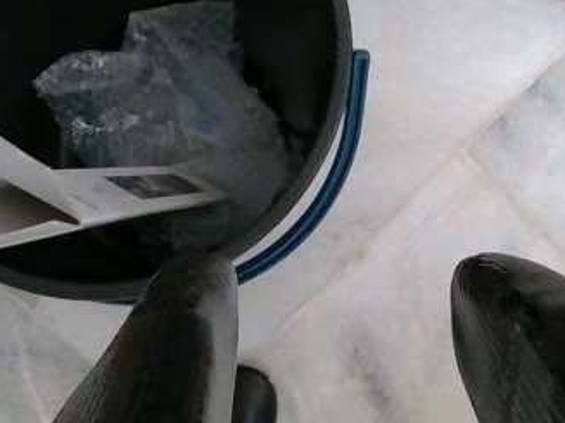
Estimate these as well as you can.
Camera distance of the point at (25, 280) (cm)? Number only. 39.8
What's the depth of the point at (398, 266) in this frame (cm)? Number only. 67.2
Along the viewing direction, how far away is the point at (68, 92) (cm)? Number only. 58.4
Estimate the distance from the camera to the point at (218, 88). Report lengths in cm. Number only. 61.6
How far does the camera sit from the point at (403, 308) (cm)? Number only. 66.8
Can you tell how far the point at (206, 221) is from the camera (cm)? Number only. 60.8
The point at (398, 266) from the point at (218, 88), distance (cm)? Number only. 23.8
